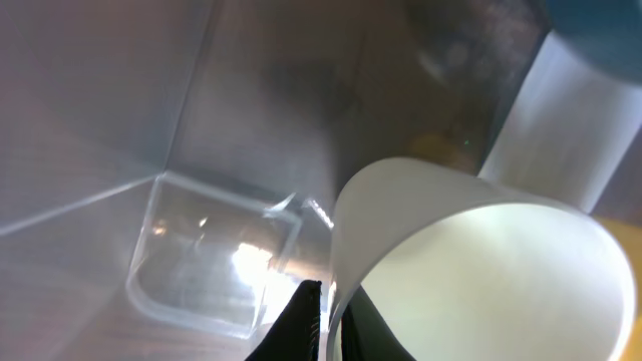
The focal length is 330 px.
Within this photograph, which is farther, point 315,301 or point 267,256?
point 267,256

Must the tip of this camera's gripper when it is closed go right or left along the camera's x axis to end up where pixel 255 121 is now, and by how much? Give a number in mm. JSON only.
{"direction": "left", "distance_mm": 30}

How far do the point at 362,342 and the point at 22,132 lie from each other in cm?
16.8

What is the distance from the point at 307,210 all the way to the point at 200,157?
57mm

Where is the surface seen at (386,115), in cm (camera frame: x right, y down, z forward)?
(2.9, -3.1, 15.3)

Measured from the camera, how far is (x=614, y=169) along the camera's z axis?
0.173 m

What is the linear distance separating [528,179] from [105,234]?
0.705 feet

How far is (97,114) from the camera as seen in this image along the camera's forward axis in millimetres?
141

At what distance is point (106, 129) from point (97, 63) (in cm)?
2.8

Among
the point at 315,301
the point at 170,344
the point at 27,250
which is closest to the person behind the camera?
the point at 315,301

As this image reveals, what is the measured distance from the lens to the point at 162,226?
15.8 centimetres

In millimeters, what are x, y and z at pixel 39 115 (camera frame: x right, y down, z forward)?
(-123, -28, 139)

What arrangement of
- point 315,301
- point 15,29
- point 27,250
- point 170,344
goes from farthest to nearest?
point 170,344, point 27,250, point 15,29, point 315,301

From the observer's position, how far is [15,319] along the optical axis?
0.165 meters

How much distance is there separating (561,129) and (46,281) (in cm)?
26.9

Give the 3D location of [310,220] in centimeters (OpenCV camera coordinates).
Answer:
(-0.7, 2.0, 16.5)

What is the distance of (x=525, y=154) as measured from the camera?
16.6cm

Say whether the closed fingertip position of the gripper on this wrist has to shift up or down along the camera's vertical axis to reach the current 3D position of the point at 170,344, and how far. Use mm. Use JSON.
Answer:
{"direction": "down", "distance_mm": 56}

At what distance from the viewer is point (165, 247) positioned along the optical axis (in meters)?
0.161

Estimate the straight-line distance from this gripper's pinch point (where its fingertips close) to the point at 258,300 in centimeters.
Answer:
9.2

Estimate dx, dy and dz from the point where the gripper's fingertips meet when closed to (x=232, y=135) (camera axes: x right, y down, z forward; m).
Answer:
(-0.041, -0.055, 0.054)

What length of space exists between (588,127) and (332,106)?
13.2cm

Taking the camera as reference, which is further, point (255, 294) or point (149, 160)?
point (255, 294)

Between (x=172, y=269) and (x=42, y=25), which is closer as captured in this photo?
(x=42, y=25)

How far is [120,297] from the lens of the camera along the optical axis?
0.167 metres

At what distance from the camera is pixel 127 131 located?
0.473 ft

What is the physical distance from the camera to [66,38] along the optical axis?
13.2 centimetres
